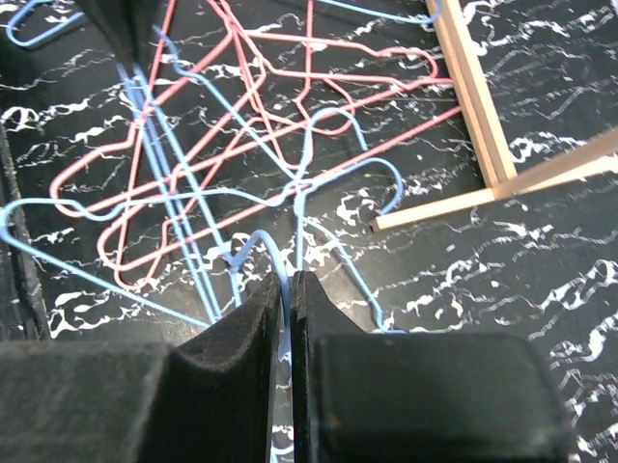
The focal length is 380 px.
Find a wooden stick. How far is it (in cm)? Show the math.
Position in the image: (488, 139)
Endpoints: (457, 96), (487, 86)
Apparent span = sqrt((487 - 457)^2 + (96 - 86)^2) = 32 px
Actual span ≈ 3.2 cm
Distance from the camera = focal length * actual span / apparent span = 380 * 3.2 / 32 = 38.0 cm
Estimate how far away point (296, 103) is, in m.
0.41
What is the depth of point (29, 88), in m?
0.40
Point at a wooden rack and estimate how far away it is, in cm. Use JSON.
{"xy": [586, 161], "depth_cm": 27.5}
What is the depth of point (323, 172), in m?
0.40
